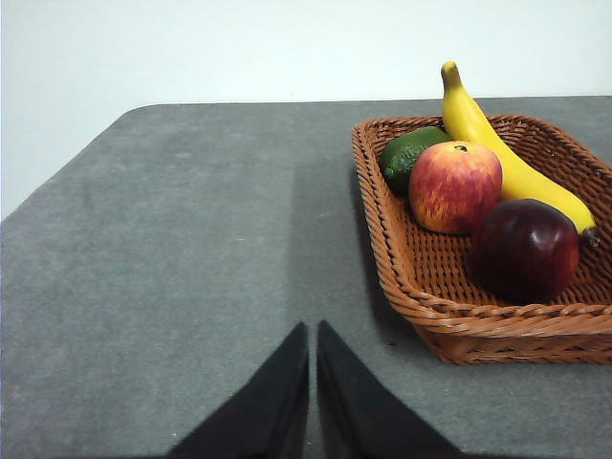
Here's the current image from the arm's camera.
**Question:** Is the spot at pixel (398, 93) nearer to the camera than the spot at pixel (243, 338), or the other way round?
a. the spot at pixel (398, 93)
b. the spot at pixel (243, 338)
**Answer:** b. the spot at pixel (243, 338)

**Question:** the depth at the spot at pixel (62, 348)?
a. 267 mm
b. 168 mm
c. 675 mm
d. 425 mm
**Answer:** a. 267 mm

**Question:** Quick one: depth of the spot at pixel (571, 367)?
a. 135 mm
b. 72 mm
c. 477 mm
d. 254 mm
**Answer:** d. 254 mm

